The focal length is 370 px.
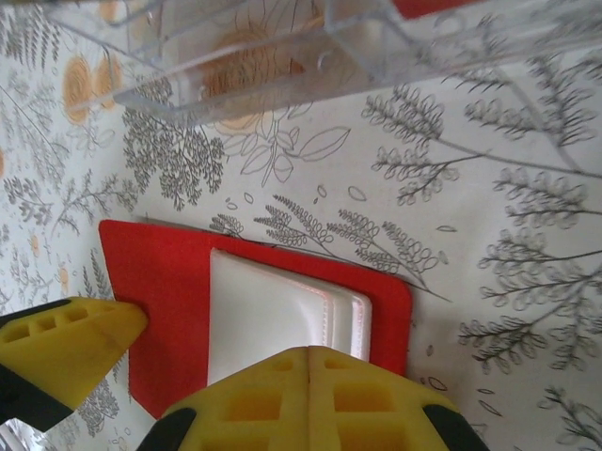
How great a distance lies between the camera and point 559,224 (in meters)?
0.09

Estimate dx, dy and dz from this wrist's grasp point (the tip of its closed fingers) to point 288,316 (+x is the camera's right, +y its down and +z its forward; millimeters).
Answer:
(-6, -4, 33)

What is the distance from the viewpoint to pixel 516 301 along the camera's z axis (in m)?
0.09

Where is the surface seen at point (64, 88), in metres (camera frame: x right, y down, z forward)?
(-0.157, -0.090, 0.238)

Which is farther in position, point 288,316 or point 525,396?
point 288,316

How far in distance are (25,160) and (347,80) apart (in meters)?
0.30

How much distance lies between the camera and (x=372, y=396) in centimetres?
7.1

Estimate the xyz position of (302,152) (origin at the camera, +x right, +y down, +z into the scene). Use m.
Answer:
(0.000, -0.025, 0.127)

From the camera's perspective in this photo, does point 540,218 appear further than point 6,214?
No

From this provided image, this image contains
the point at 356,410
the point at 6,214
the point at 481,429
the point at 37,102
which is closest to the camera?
the point at 356,410

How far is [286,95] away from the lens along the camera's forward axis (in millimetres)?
129

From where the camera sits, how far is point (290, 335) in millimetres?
126

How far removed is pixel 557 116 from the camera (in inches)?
3.28

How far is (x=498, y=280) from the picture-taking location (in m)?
0.09

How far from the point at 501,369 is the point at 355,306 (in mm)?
42

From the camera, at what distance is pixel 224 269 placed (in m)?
0.15

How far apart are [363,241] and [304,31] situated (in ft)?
0.24

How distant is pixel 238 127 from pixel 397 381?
110 mm

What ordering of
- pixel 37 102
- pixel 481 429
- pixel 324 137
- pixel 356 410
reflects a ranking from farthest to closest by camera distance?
pixel 37 102 > pixel 324 137 > pixel 481 429 > pixel 356 410

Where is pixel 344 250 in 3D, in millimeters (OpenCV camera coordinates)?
(13, 8, 120)

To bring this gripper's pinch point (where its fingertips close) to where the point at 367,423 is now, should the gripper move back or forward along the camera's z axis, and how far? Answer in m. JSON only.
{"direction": "back", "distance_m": 0.035}

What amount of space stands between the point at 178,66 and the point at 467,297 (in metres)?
0.15

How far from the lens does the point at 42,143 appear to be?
10.53 inches

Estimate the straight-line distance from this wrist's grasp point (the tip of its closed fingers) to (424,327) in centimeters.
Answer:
3.7

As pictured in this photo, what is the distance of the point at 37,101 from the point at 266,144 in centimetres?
23.3

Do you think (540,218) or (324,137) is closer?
(540,218)

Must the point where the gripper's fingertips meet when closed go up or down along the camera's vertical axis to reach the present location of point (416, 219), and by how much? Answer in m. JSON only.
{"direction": "up", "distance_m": 0.037}
